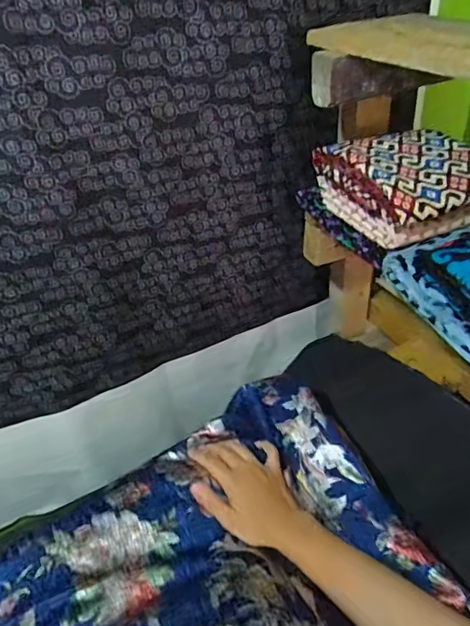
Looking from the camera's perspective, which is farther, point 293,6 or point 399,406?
point 399,406

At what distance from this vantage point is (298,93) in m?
0.624

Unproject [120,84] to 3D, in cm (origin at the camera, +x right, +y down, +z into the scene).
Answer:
(-12.6, -25.3, 52.3)

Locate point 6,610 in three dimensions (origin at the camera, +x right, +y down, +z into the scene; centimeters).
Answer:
(-20.3, 26.4, 44.1)

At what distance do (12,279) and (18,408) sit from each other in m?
0.210

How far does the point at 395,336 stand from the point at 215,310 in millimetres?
290

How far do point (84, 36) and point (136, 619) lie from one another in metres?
0.550

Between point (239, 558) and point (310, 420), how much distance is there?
0.165 metres

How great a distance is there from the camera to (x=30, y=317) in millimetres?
622

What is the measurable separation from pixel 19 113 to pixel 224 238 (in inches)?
12.33

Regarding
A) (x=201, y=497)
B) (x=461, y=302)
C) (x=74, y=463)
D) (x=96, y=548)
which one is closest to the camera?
(x=461, y=302)

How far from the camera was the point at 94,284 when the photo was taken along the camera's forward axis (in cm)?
64.0

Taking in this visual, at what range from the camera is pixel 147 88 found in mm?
542

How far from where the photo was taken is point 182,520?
510 millimetres

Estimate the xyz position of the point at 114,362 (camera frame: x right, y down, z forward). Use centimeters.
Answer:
(-18.0, 7.4, 72.3)

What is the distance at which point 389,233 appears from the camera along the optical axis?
0.500 m

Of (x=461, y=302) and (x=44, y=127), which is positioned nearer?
(x=461, y=302)

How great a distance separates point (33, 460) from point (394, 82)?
773 millimetres

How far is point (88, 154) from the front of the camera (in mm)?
548

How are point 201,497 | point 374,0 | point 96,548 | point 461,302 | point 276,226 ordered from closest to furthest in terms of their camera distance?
1. point 461,302
2. point 96,548
3. point 201,497
4. point 374,0
5. point 276,226

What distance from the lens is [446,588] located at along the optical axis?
1.437 ft

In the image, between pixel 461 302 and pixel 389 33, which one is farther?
pixel 389 33

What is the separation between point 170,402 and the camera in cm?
83.4
